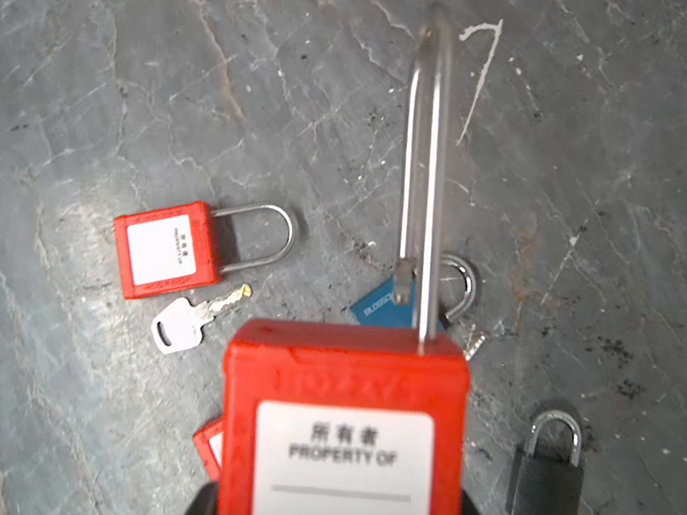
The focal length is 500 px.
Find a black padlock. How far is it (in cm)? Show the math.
Position in the image: (543, 497)
Edges: (513, 462), (583, 474)
Span in pixels = √((583 - 513)² + (474 - 462)²) = 71 px
Actual span ≈ 3.4 cm
Depth = focal length × actual span / span in pixels = 500 × 3.4 / 71 = 23.9 cm
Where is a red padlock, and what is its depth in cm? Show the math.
Position in the image: (168, 260)
Edges: (119, 259), (296, 225)
Span in pixels = √((296 - 119)² + (259 - 225)²) = 180 px
Actual span ≈ 8.7 cm
Depth = focal length × actual span / span in pixels = 500 × 8.7 / 180 = 24.2 cm
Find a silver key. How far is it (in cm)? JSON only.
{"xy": [178, 325], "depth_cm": 25.7}
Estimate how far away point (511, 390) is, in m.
0.255
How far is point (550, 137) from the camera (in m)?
0.267
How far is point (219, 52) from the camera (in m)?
0.272
